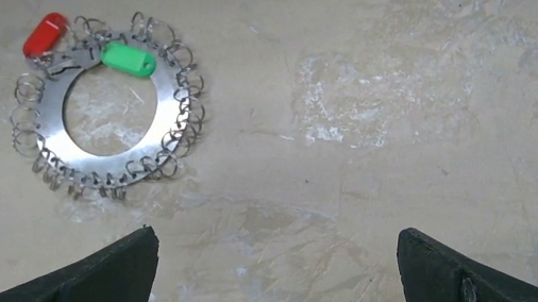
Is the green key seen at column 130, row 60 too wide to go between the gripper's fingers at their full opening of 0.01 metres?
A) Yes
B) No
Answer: A
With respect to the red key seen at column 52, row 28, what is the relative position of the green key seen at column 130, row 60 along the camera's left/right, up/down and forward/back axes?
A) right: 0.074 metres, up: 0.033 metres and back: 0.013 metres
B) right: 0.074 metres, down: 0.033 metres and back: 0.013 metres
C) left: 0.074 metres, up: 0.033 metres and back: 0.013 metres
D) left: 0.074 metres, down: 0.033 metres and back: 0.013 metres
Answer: B
